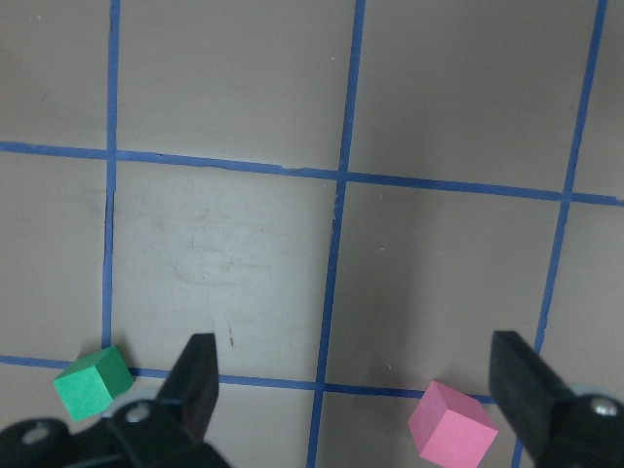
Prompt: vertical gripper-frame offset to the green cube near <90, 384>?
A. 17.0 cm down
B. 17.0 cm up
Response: A. 17.0 cm down

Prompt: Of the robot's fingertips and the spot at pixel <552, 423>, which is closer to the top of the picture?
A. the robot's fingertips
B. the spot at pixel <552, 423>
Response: A. the robot's fingertips

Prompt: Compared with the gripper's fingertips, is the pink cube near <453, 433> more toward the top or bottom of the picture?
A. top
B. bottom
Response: B. bottom

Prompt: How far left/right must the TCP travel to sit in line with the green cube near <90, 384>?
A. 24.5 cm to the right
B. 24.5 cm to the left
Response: B. 24.5 cm to the left

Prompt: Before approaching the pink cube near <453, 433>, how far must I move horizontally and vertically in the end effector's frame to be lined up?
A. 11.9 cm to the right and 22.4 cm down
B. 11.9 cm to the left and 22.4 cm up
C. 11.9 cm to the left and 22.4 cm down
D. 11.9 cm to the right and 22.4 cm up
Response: A. 11.9 cm to the right and 22.4 cm down

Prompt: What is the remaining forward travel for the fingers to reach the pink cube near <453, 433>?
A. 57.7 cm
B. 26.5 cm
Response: B. 26.5 cm

